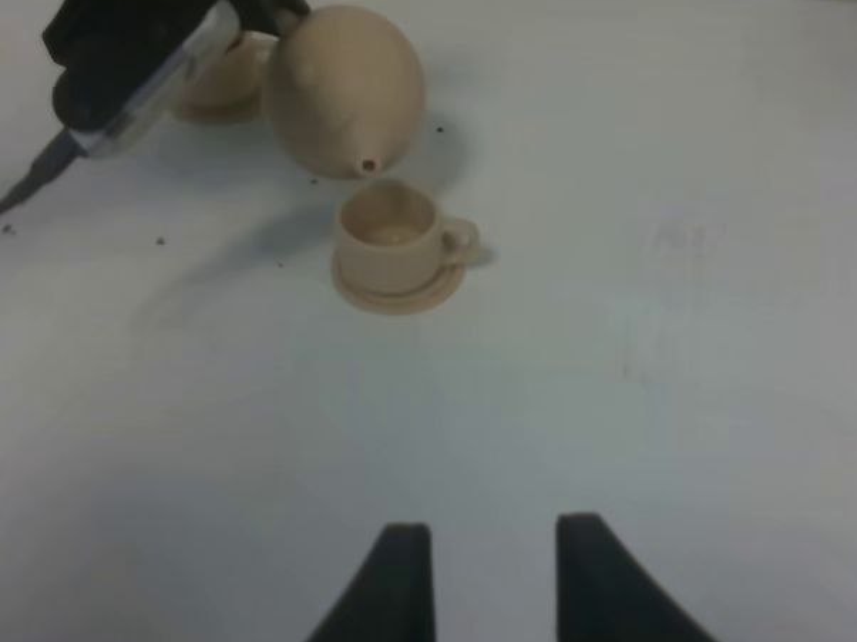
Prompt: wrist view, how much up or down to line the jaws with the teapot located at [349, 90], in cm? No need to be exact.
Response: up 3

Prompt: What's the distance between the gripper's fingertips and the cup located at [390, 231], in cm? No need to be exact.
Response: 37

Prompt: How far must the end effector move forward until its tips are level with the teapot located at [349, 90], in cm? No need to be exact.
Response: 32

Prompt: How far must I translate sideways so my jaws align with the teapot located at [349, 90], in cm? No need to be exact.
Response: left 5

